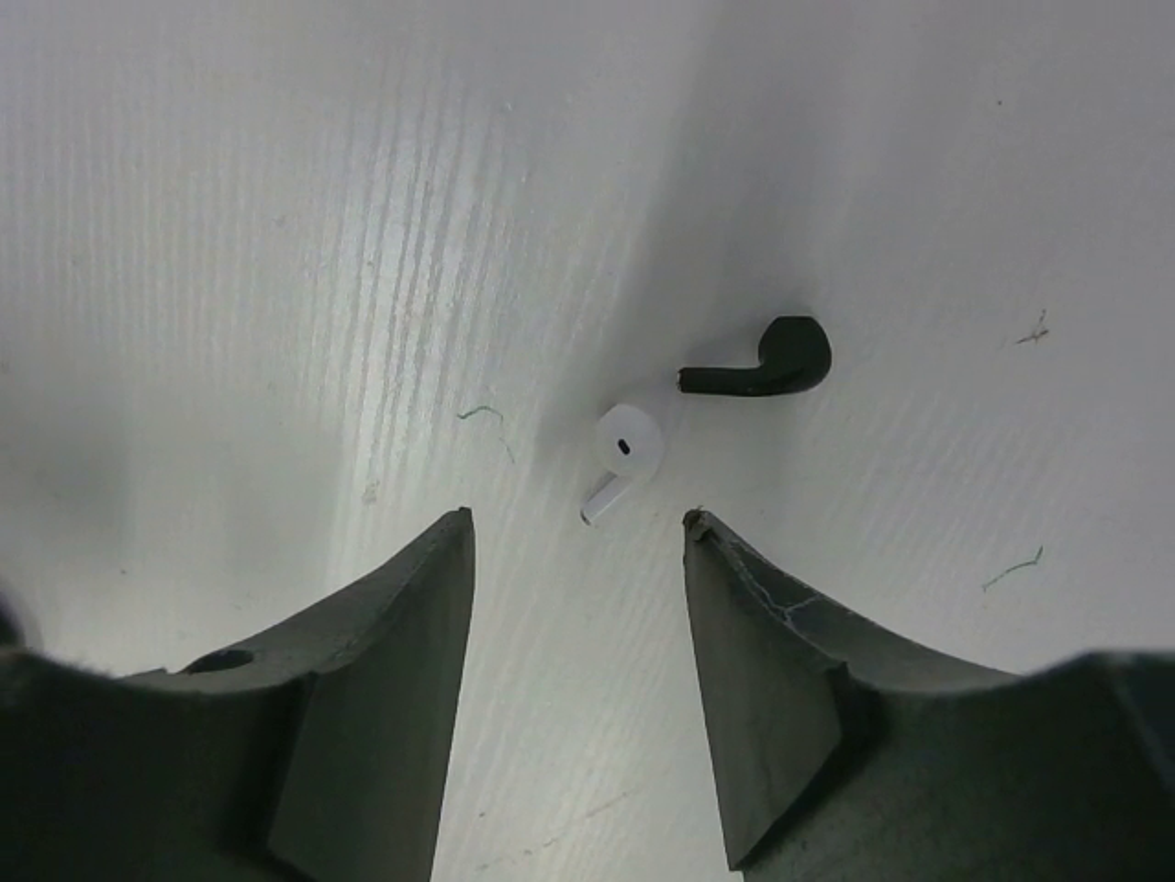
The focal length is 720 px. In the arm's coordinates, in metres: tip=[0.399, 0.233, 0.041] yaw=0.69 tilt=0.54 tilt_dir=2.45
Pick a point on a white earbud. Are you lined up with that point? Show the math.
White earbud: pixel (625, 447)
Spot straight below the gripper: (591, 473)
Error right in the picture ≈ 0.008 m
Error up in the picture ≈ 0.009 m
Picture right, in the arm's axes = (cos(yaw), sin(yaw)) = (cos(0.69), sin(0.69)) = (0.771, 0.637)
Picture up, in the arm's axes = (-sin(yaw), cos(yaw)) = (-0.637, 0.771)
Move = error right × picture right + error up × picture up = 0.008 × (0.771, 0.637) + 0.009 × (-0.637, 0.771) = (0.000, 0.012) m
Goal = tip + move = (0.399, 0.233) + (0.000, 0.012) = (0.399, 0.245) m
Distance to move = √(0.000² + 0.012²) = 0.012 m
Lined up (within 0.02 m)? 0.012 < 0.02, so yes
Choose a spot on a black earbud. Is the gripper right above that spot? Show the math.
Black earbud: pixel (768, 364)
Spot straight below the gripper: (591, 473)
Error right in the picture ≈ 0.038 m
Error up in the picture ≈ 0.031 m
Picture right, in the arm's axes = (cos(yaw), sin(yaw)) = (cos(0.69), sin(0.69)) = (0.771, 0.637)
Picture up, in the arm's axes = (-sin(yaw), cos(yaw)) = (-0.637, 0.771)
Move = error right × picture right + error up × picture up = 0.038 × (0.771, 0.637) + 0.031 × (-0.637, 0.771) = (0.010, 0.048) m
Goal = tip + move = (0.399, 0.233) + (0.010, 0.048) = (0.409, 0.281) m
Distance to move = √(0.010² + 0.048²) = 0.049 m
Lined up (within 0.02 m)? 0.049 ≥ 0.02, so no
